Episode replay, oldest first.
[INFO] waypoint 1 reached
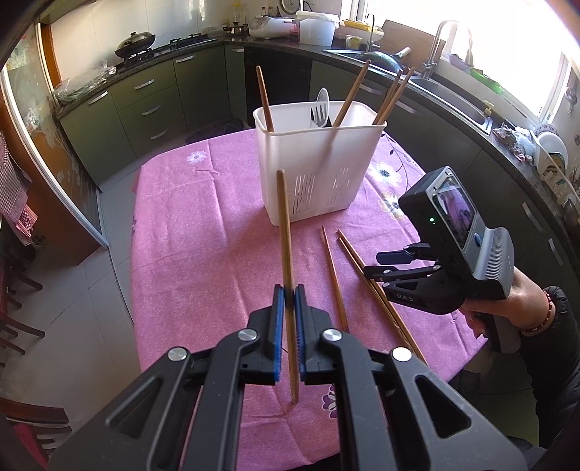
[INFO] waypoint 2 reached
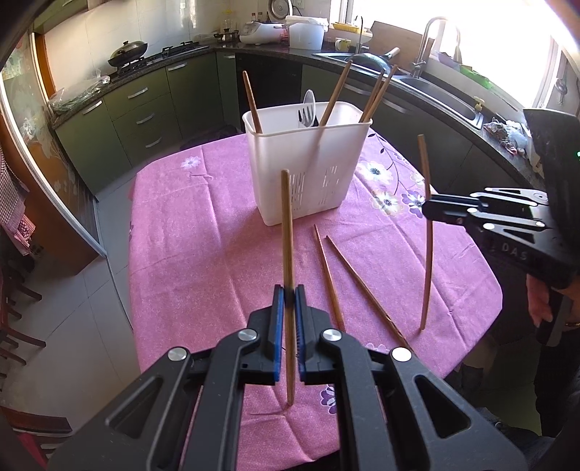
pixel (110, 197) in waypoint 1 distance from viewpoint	1.272 meters
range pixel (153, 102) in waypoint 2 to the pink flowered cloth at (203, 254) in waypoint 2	1.529 meters
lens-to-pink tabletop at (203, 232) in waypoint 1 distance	0.312 meters
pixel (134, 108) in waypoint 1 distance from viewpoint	1.060 meters
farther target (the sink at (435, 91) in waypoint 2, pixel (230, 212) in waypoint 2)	The sink at (435, 91) in waypoint 2
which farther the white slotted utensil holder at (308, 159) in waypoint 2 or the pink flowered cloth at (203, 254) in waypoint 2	The pink flowered cloth
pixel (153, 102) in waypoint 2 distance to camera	1.143 meters
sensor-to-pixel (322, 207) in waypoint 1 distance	0.314 meters
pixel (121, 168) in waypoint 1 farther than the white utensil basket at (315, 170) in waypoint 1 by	1.077 meters
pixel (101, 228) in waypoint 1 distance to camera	1.067 meters
